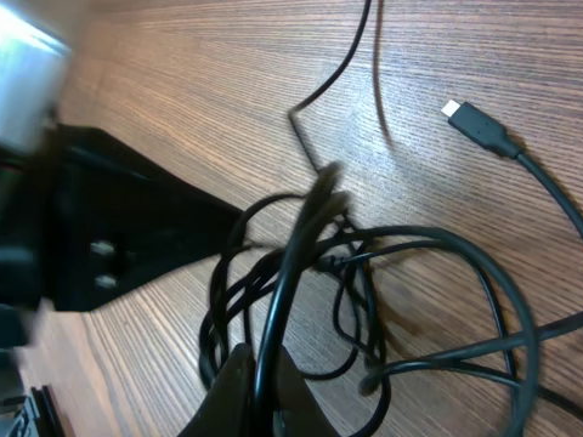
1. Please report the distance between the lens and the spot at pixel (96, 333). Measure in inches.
16in
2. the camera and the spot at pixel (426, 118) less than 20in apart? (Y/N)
Y
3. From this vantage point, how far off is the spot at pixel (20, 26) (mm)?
87mm
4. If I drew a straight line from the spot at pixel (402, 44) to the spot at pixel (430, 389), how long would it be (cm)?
18cm
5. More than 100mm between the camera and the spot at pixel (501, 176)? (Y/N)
Y
